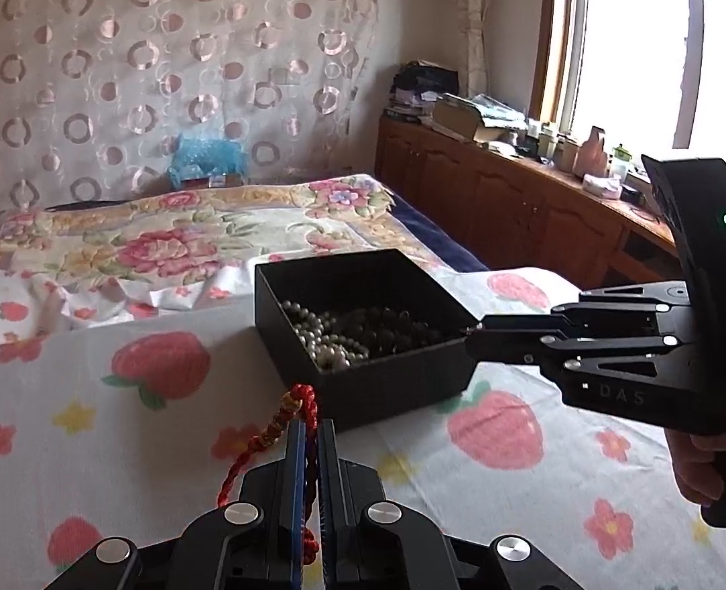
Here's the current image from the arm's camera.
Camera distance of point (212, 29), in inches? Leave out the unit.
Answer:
62.0
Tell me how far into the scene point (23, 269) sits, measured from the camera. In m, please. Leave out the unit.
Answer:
0.764
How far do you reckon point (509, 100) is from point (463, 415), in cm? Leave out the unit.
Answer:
210.5
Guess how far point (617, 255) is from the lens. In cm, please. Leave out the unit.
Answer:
120.8
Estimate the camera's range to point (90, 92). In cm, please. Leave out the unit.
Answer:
141.7
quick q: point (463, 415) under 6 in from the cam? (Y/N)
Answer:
N
